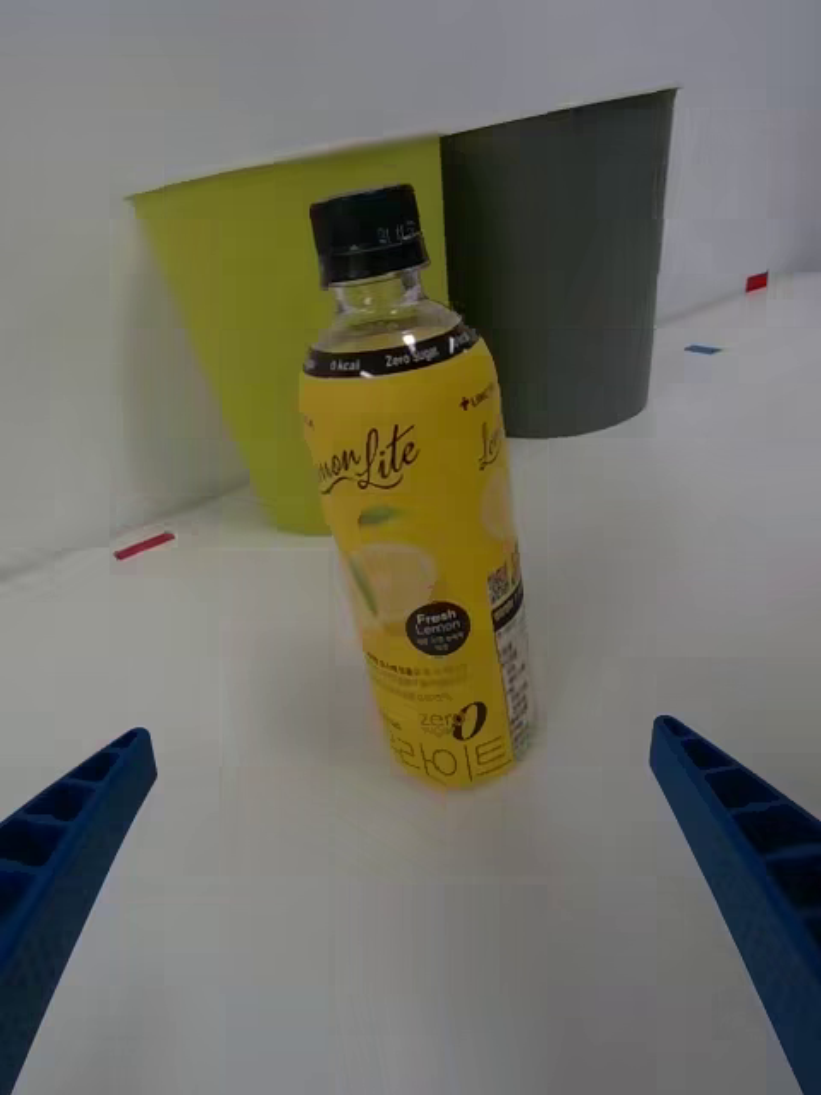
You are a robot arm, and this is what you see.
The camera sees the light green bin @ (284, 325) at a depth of 388 mm.
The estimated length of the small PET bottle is 205 mm.
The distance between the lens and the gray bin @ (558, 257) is 476 mm.
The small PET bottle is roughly 60 mm across.
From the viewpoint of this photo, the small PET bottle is 202 mm away.
